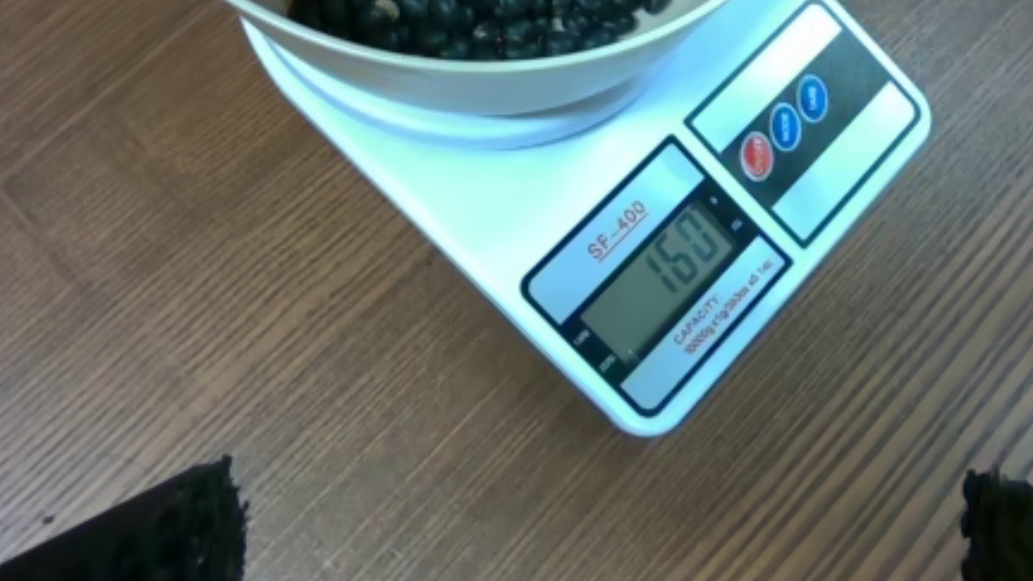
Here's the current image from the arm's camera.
Judging from the image, the display at (675, 268) is about 5.1 centimetres long.
From the image, the width of the display at (675, 268) is estimated at 2.0 centimetres.
Looking through the camera, the white scale is about 23.6 centimetres away.
